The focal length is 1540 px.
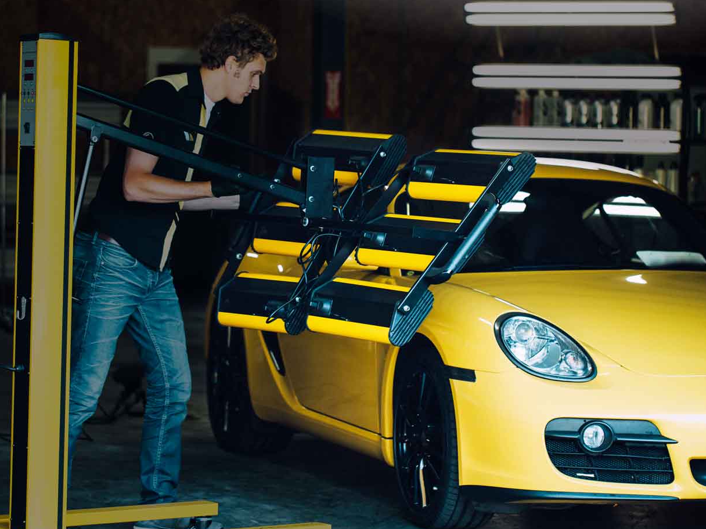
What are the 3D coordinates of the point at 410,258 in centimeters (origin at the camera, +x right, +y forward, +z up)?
(18, 479, 2)

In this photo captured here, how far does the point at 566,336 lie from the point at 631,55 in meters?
7.41

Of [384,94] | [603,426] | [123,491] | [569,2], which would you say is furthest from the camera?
[384,94]

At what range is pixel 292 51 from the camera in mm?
16380

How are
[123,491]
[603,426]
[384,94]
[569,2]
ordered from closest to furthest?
1. [603,426]
2. [123,491]
3. [569,2]
4. [384,94]

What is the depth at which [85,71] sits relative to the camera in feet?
55.2

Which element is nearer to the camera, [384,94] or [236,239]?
[236,239]

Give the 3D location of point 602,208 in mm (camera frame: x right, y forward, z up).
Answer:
(1031, 6356, 232)

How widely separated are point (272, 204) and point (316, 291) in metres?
0.54

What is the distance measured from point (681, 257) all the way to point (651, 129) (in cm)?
543

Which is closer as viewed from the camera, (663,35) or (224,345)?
(224,345)

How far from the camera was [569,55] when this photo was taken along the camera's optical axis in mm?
15398

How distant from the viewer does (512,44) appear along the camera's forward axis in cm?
1508

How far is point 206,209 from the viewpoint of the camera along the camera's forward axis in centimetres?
537

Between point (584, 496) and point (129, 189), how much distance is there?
1789 mm

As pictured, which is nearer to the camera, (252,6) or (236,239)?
(236,239)

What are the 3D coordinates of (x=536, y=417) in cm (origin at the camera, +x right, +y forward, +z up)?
(60, 499, -50)

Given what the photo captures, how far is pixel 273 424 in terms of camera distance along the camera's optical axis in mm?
6891

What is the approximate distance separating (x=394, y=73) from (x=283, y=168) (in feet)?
33.9

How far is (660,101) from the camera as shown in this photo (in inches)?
498

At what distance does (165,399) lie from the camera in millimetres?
5356

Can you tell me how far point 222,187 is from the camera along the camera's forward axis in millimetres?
4933

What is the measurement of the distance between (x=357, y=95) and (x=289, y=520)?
10035 mm
